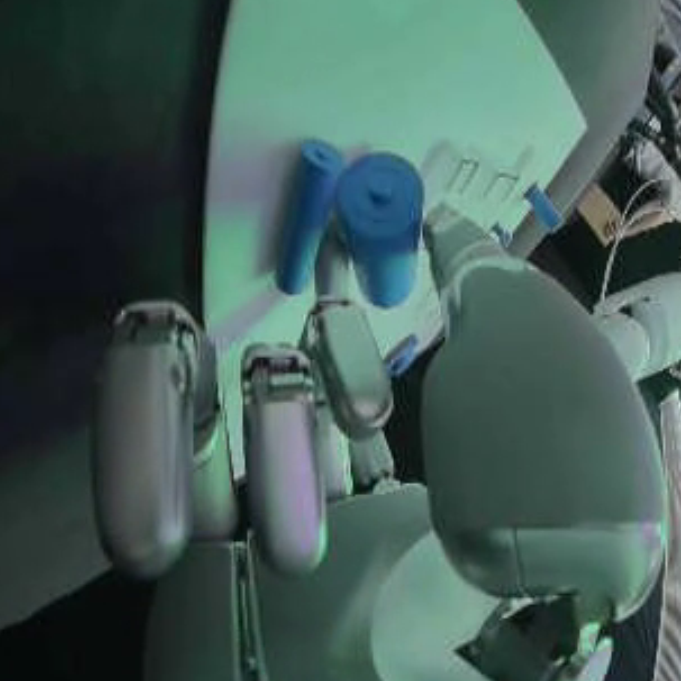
The slimmer blue peg near x=309, y=214 is it farther from camera than the surface at x=518, y=140?
1) Yes
2) No
2
Give an estimate of the distance between the slimmer blue peg near x=309, y=214 and the surface at x=574, y=70.
1) 1.01 m
2) 0.47 m
3) 0.11 m
4) 0.22 m
4
Of the surface at x=279, y=246 and the surface at x=246, y=162, which is a longer way from the camera?
1) the surface at x=246, y=162
2) the surface at x=279, y=246
2
how far away is the surface at x=504, y=57 from the camera in this shot
1) 0.10 m
2) 0.19 m
1
Find the depth of the surface at x=488, y=129.
1) 0.14 m
2) 0.22 m
3) 0.09 m
1
Can you tell how far the surface at x=207, y=106 is from the camera?
1) 0.11 m
2) 0.04 m
3) 0.07 m
4) 0.19 m
3
At what distance from the camera does the surface at x=574, y=70 appear?
1) 0.06 m
2) 0.14 m
3) 0.03 m
4) 0.31 m
2
